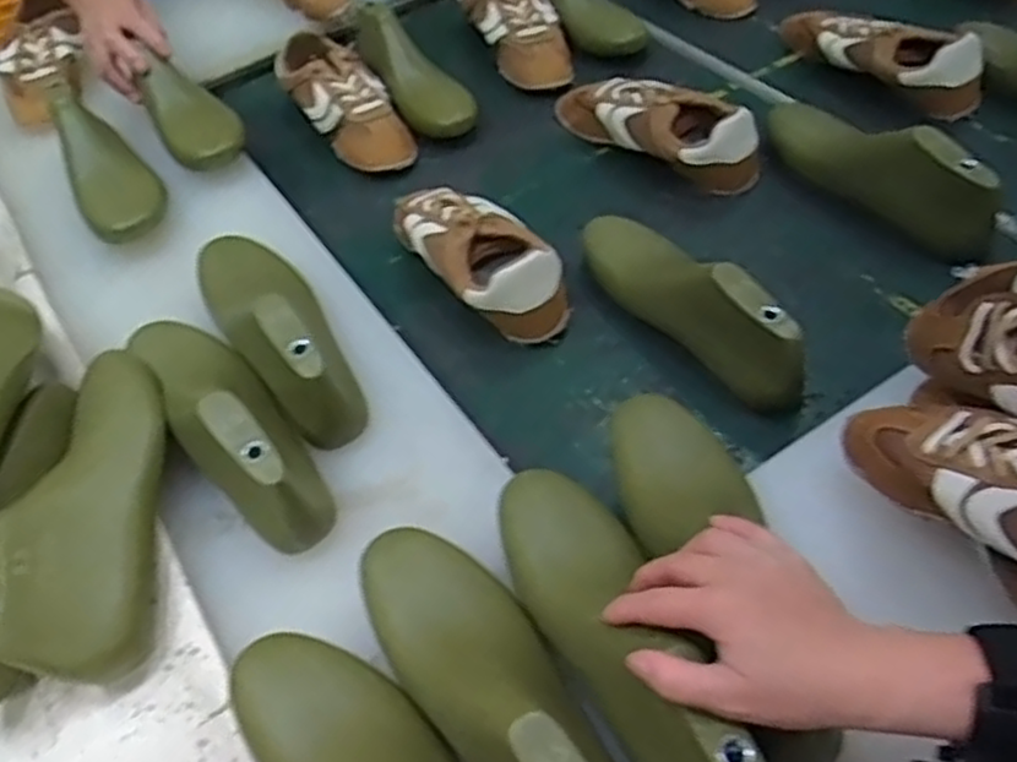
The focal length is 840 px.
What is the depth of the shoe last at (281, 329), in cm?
67.7
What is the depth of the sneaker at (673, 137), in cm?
90.0
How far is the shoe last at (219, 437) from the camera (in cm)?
62.4
